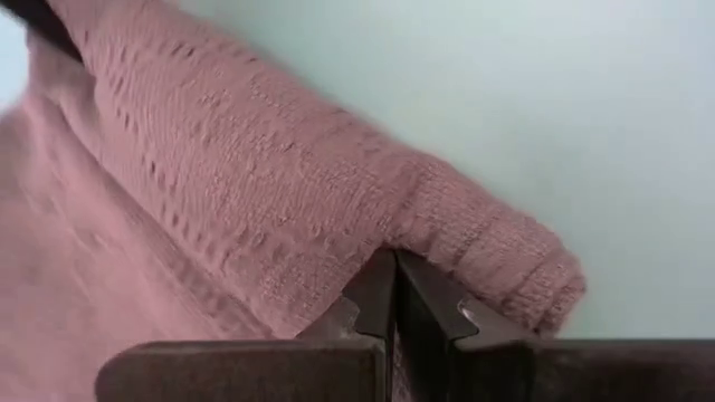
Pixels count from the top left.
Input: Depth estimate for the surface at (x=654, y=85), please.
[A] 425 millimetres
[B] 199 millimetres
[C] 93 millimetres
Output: C
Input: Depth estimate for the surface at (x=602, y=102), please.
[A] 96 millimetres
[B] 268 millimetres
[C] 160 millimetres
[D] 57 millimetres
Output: A
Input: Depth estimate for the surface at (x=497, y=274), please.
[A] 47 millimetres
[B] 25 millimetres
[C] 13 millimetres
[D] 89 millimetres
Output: D
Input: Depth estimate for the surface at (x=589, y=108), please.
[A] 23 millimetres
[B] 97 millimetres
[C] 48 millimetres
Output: B
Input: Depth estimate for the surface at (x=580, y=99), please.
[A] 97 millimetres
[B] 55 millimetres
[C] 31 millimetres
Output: A
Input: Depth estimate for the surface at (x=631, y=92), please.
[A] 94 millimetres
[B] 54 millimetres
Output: A
